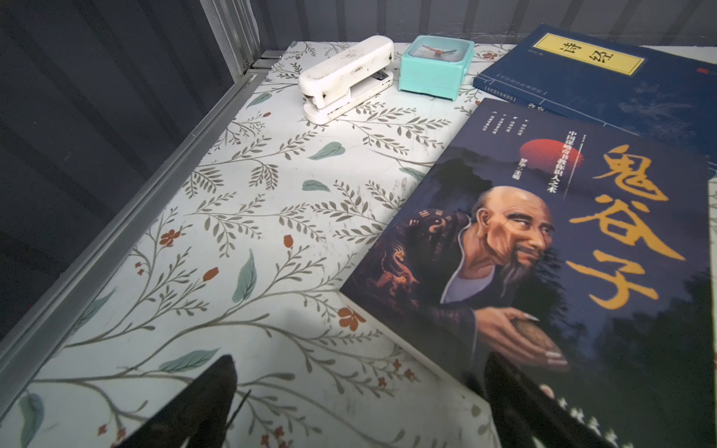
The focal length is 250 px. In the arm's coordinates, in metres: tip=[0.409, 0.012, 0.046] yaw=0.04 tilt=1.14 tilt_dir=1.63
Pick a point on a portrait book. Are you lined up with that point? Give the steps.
Portrait book: pixel (543, 232)
Where the gripper would land if lowered straight down: (362, 381)
Error right in the picture ≈ 0.105 m
Error up in the picture ≈ 0.064 m
Picture right, in the arm's axes = (cos(yaw), sin(yaw)) = (cos(0.04), sin(0.04)) = (0.999, 0.040)
Picture up, in the arm's axes = (-sin(yaw), cos(yaw)) = (-0.040, 0.999)
Move = error right × picture right + error up × picture up = 0.105 × (0.999, 0.040) + 0.064 × (-0.040, 0.999) = (0.102, 0.068) m
Goal = tip + move = (0.409, 0.012) + (0.102, 0.068) = (0.511, 0.080) m
Length of the move = √(0.102² + 0.068²) = 0.123 m
Lined up (within 0.02 m)? 0.123 ≥ 0.02, so no
